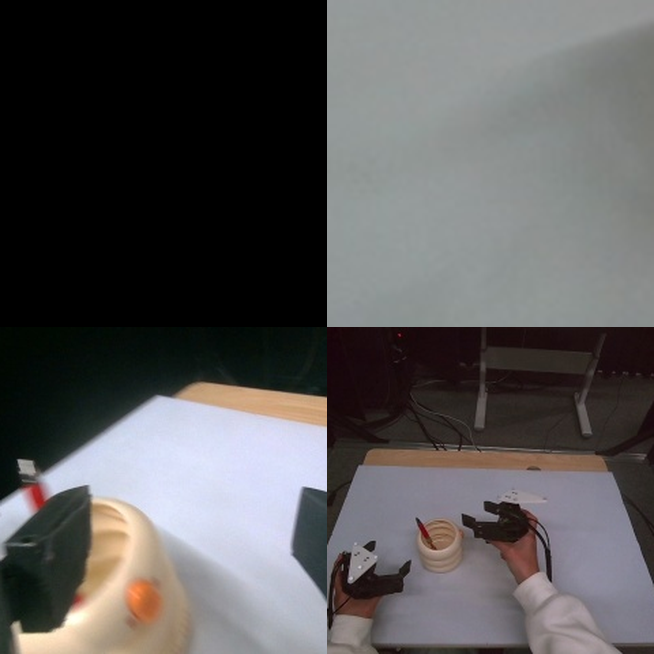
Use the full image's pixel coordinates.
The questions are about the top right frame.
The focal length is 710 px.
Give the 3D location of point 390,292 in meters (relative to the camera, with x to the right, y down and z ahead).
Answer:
(-0.024, 0.031, 0.177)

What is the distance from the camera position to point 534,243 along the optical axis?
0.182 meters

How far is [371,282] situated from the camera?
7.09 inches

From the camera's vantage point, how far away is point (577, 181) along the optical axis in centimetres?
19.5

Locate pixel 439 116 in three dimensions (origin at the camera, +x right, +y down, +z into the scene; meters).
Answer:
(-0.015, -0.015, 0.220)

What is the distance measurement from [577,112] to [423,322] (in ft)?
0.262

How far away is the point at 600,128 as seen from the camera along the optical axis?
0.208 m

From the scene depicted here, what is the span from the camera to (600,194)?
0.625 feet

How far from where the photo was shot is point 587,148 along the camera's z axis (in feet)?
0.667

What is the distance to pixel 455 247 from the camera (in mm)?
184

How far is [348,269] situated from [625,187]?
2.97 inches

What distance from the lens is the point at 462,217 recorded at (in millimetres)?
191

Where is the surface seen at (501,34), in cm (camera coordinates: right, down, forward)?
(0.4, -4.5, 24.6)

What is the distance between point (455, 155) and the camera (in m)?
0.207
